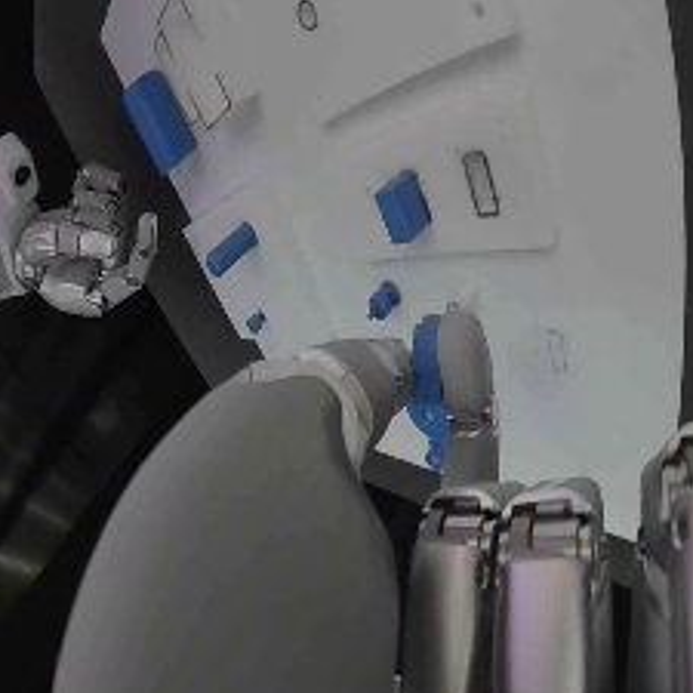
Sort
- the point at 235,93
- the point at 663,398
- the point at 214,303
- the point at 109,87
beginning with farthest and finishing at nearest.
the point at 214,303, the point at 109,87, the point at 235,93, the point at 663,398

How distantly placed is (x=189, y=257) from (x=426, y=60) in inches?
14.33

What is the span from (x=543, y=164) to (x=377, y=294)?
0.12 m

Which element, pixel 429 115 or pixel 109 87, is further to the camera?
pixel 109 87

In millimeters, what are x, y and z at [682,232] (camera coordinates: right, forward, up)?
(118, 119, 39)

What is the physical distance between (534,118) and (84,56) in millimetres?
468

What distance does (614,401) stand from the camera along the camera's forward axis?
173 millimetres

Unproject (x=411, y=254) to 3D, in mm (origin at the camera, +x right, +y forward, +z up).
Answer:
(32, 211, 38)

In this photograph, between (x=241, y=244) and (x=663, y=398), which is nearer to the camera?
(x=663, y=398)

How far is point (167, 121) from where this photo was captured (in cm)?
28.5

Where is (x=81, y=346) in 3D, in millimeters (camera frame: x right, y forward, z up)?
(-700, 994, 26)

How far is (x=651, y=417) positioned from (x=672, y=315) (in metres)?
0.05

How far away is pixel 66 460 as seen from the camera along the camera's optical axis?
1023 millimetres

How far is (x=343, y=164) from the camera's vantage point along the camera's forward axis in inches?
8.32

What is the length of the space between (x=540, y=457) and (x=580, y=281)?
10.5cm

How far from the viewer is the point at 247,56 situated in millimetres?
223

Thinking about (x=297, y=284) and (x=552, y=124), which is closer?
(x=552, y=124)

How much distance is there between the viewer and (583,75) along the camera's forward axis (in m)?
0.12

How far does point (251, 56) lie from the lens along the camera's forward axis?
22.2 centimetres

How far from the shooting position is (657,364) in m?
0.15

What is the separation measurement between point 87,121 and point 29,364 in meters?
0.71

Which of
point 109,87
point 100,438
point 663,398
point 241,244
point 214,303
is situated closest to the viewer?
point 663,398

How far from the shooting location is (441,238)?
7.56 inches
